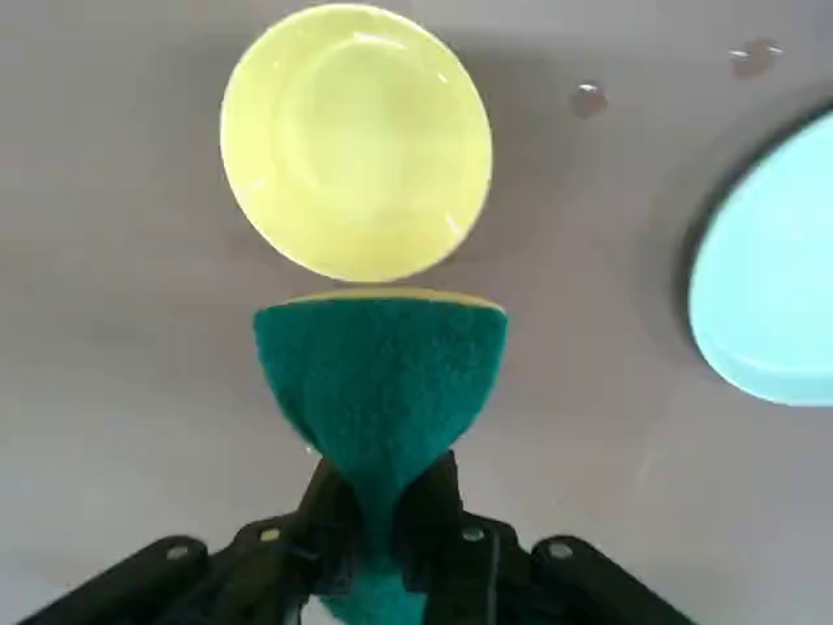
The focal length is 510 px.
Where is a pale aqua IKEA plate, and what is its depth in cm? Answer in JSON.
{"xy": [762, 272], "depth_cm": 28.1}
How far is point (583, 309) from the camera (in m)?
0.303
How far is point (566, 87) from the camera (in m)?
0.241
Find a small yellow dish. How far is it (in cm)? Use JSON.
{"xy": [357, 136], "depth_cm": 25.2}
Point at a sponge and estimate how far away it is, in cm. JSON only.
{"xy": [380, 374], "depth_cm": 11.9}
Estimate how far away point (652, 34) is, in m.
0.227
